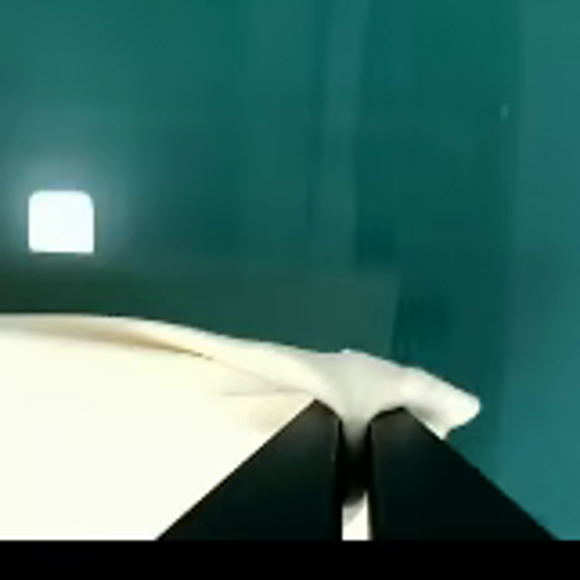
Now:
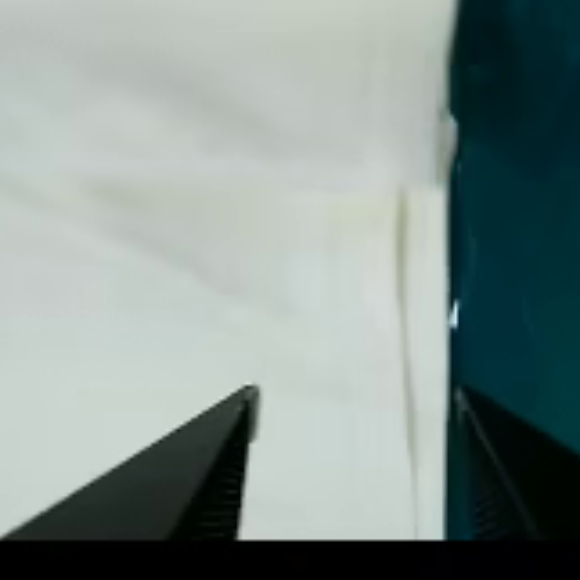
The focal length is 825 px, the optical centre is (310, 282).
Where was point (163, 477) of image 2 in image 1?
on the gripper
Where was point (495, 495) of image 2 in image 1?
on the gripper
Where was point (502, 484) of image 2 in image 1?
on the gripper
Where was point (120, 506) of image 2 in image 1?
on the gripper
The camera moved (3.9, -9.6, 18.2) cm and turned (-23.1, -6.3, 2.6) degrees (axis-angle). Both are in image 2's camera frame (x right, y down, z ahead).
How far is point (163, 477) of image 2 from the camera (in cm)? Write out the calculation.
Same point in image 1: it moves with the camera, so can't triangulate
Depth by eye ≈ 12.3 cm
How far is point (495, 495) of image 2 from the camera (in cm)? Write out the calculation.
Same point in image 1: it moves with the camera, so can't triangulate
Depth by eye ≈ 13.8 cm
